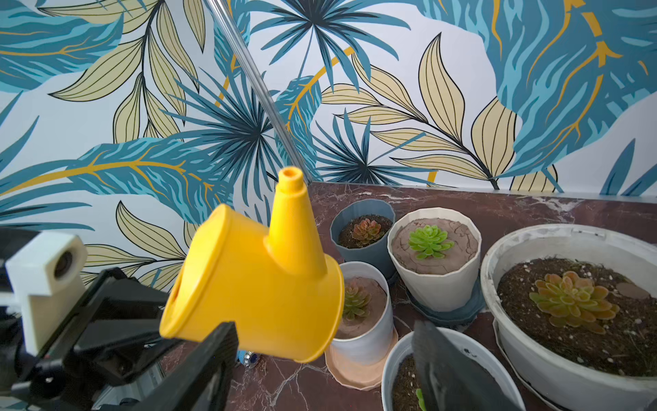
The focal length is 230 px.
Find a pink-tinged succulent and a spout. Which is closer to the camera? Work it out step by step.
Pink-tinged succulent: at (569, 297), depth ≈ 25.1 cm
Spout: at (293, 243), depth ≈ 15.5 cm
Comparison: 15.5 < 25.1
Closer to the camera: spout
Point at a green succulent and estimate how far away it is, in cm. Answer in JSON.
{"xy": [427, 238], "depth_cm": 36.9}
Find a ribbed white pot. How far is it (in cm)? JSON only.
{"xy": [443, 293], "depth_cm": 34.1}
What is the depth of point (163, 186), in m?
0.642
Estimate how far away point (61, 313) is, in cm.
18.3
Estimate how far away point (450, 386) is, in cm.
7.1
